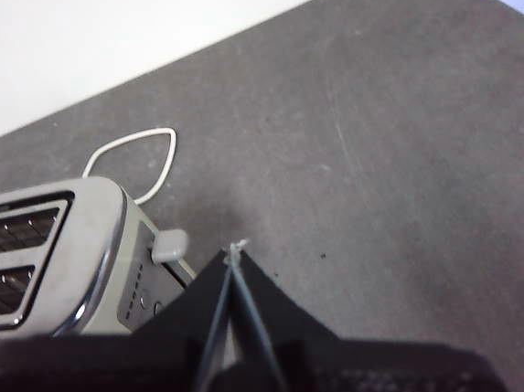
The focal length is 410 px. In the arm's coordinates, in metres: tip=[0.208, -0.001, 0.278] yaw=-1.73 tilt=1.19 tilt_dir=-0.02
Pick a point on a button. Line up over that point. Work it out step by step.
Button: at (143, 303)
Going straight down, the gripper lands: below the picture
Gap right in the picture ≈ -0.122 m
Gap up in the picture ≈ 0.076 m
Picture right, in the arm's axes = (cos(yaw), sin(yaw)) = (cos(-1.73), sin(-1.73)) = (-0.159, -0.987)
Picture up, in the arm's axes = (-sin(yaw), cos(yaw)) = (0.987, -0.159)
Move = gap right * picture right + gap up * picture up = -0.122 * (-0.159, -0.987) + 0.076 * (0.987, -0.159) = (0.094, 0.108) m
Target = tip + move = (0.208, -0.001) + (0.094, 0.108) = (0.302, 0.107) m
Distance to move = sqrt(0.094^2 + 0.108^2) = 0.143 m
Already lined up (within 0.02 m)? 0.143 >= 0.02, so no
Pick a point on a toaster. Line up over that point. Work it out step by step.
Toaster: at (22, 262)
Going straight down, the gripper lands: below the picture
Gap right in the picture ≈ -0.192 m
Gap up in the picture ≈ 0.092 m
Picture right, in the arm's axes = (cos(yaw), sin(yaw)) = (cos(-1.73), sin(-1.73)) = (-0.159, -0.987)
Picture up, in the arm's axes = (-sin(yaw), cos(yaw)) = (0.987, -0.159)
Move = gap right * picture right + gap up * picture up = -0.192 * (-0.159, -0.987) + 0.092 * (0.987, -0.159) = (0.121, 0.175) m
Target = tip + move = (0.208, -0.001) + (0.121, 0.175) = (0.329, 0.174) m
Distance to move = sqrt(0.121^2 + 0.175^2) = 0.213 m
Already lined up (within 0.02 m)? 0.213 >= 0.02, so no
